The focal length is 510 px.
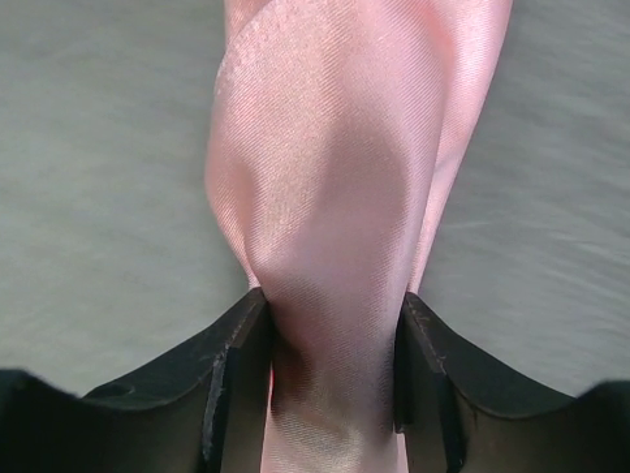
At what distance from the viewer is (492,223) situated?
0.470 ft

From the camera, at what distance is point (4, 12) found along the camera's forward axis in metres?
0.13

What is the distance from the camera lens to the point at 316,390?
0.419 ft

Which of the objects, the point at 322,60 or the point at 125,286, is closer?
the point at 322,60

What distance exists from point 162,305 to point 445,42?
0.11m

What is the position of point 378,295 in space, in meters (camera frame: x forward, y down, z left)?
(0.123, 0.014, -0.015)

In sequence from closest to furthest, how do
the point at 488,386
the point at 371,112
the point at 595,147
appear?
the point at 488,386, the point at 371,112, the point at 595,147

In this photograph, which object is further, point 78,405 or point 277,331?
point 277,331

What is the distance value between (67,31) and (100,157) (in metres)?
0.03

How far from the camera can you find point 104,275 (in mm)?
153

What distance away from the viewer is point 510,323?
0.15 metres

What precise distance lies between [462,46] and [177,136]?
0.08m

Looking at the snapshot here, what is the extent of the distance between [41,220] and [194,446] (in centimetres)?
10.7

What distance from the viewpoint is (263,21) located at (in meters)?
0.12

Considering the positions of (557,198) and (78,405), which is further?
(557,198)

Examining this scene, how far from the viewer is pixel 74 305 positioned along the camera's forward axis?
15.6 centimetres

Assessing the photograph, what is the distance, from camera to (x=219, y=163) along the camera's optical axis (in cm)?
13.2

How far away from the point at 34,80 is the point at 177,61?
0.04 m

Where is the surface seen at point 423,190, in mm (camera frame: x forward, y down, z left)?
(120, -11, -26)

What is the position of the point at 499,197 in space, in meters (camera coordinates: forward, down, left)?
(0.141, -0.011, -0.052)

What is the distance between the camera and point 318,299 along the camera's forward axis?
12.4 cm

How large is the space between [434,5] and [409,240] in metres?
0.05

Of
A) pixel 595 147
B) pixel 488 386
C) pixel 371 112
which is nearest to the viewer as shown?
pixel 488 386
